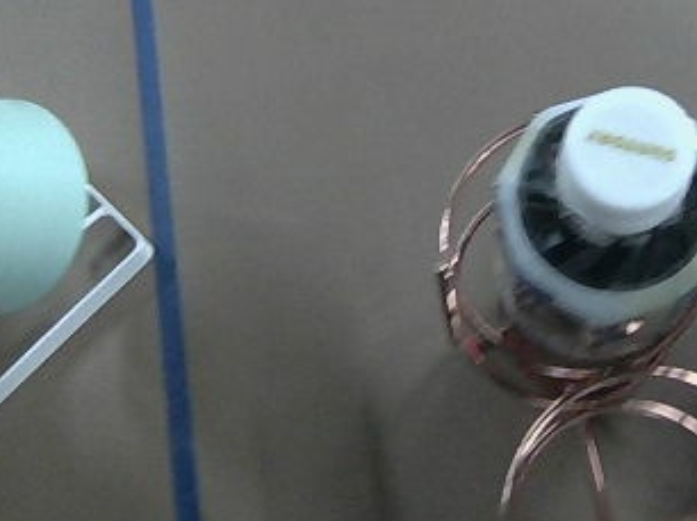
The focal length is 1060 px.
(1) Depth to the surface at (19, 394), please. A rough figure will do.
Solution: 18 inches.
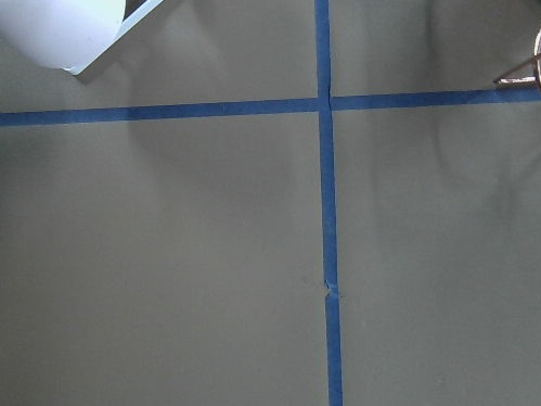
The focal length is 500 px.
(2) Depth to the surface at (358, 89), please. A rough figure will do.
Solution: 14 inches.
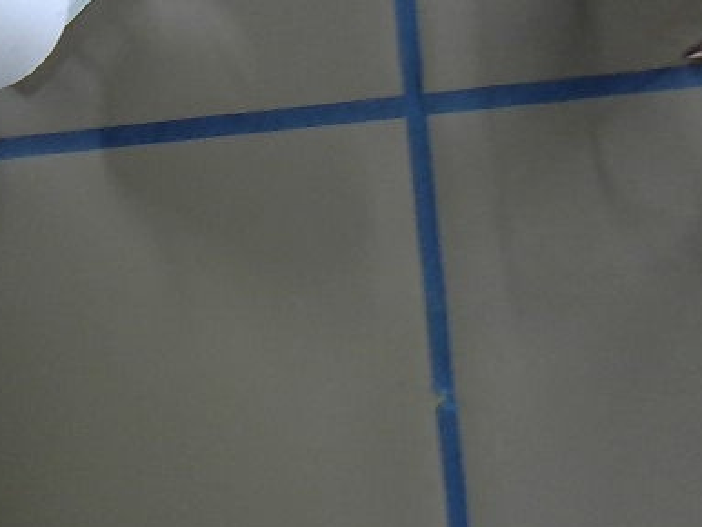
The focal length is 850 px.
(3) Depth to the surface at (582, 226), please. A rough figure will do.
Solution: 15 inches.
